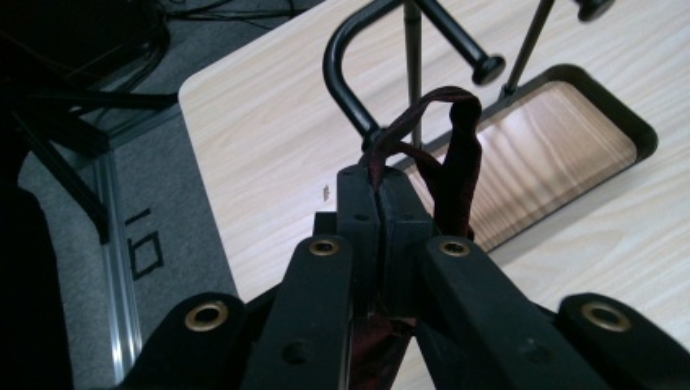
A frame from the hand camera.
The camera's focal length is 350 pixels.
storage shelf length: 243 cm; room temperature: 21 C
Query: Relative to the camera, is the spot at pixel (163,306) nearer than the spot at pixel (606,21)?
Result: no
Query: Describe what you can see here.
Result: A black robot gripper pinches a dark fabric strap above a light wooden table, where a stand with black curved hooks and a wood-patterned base sits, with grey carpet and cables to the left.
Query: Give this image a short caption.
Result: Gripper holding dark strap near a hook stand
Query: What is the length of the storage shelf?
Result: The storage shelf is 243 cm long.
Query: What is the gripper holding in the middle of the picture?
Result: It is a dark reddish-black strap or strip of fabric.
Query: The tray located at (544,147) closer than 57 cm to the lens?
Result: yes
